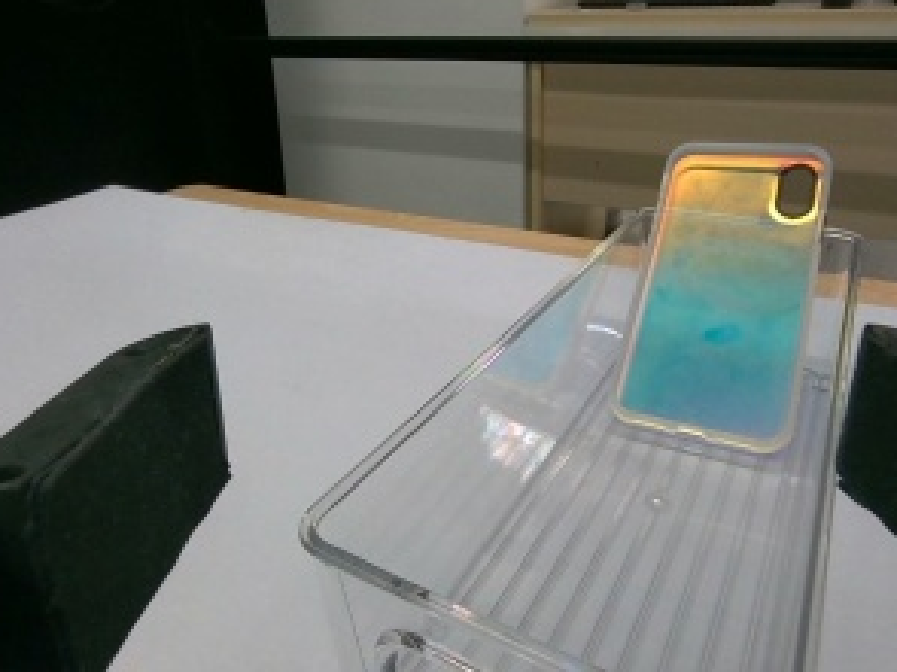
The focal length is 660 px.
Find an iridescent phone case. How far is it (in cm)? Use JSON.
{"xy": [728, 308], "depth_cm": 29.1}
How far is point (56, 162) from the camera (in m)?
1.426
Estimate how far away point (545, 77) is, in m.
1.499
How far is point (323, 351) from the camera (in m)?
0.359
